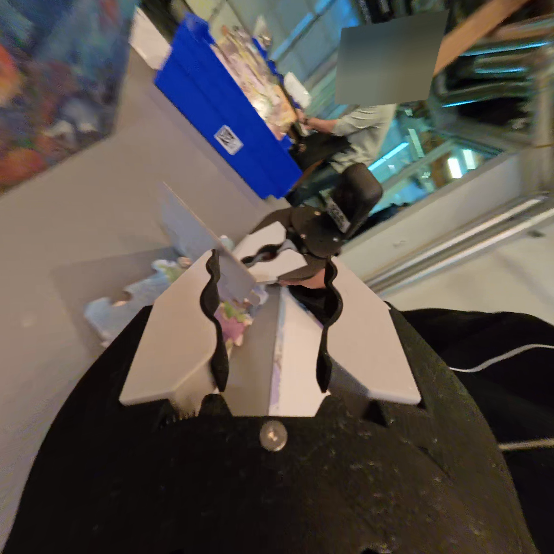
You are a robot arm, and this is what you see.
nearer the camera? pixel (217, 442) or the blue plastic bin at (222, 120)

pixel (217, 442)

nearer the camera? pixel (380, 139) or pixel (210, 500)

pixel (210, 500)

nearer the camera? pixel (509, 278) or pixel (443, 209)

pixel (509, 278)

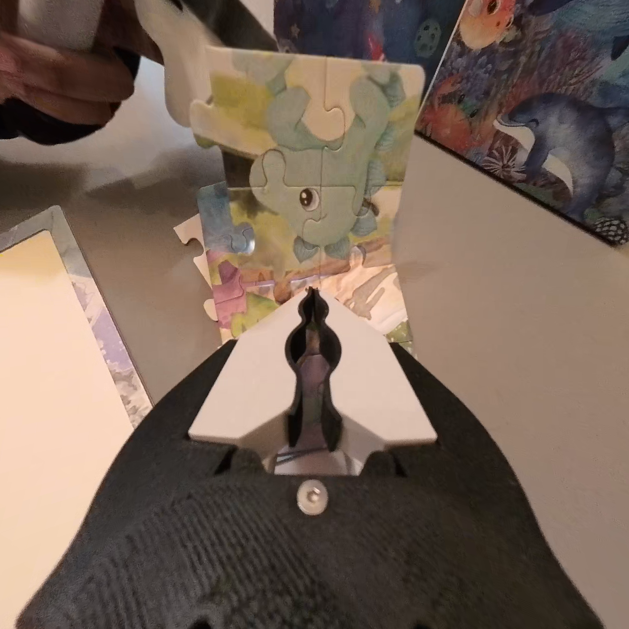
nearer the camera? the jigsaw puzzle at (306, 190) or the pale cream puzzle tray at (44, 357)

the jigsaw puzzle

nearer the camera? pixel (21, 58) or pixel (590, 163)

pixel (21, 58)

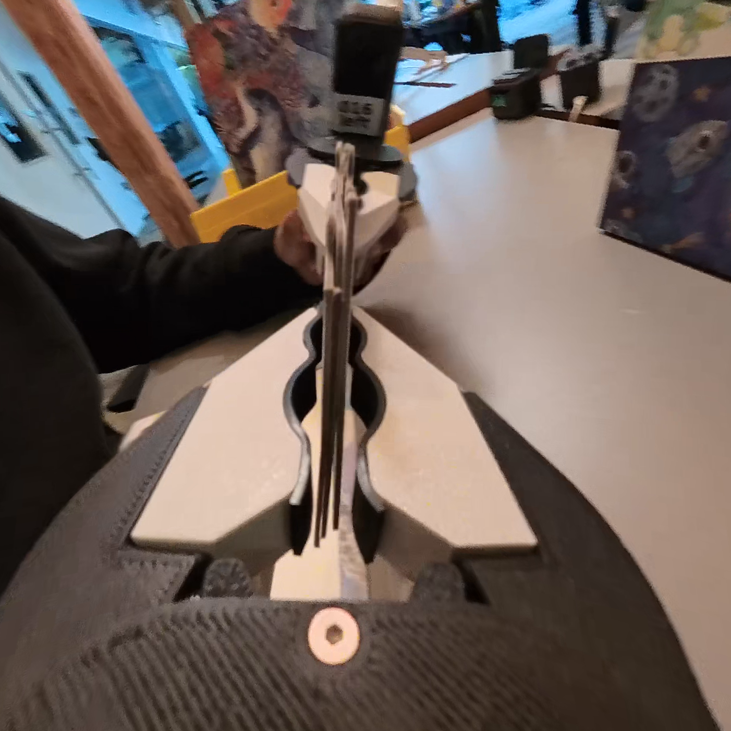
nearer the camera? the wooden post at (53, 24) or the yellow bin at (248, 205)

the yellow bin

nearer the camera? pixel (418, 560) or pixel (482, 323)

pixel (418, 560)

